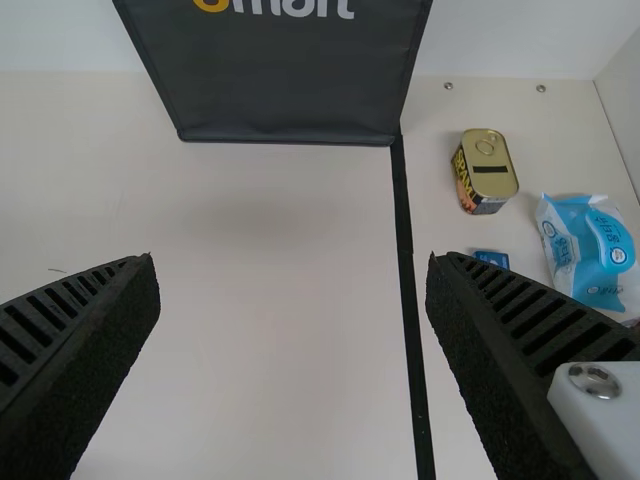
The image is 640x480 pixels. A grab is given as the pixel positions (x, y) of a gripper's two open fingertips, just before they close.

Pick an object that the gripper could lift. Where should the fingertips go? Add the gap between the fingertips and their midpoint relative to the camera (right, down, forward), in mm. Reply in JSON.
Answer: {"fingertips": [[449, 190], [516, 198]], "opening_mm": 84, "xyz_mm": [203, -57, 491]}

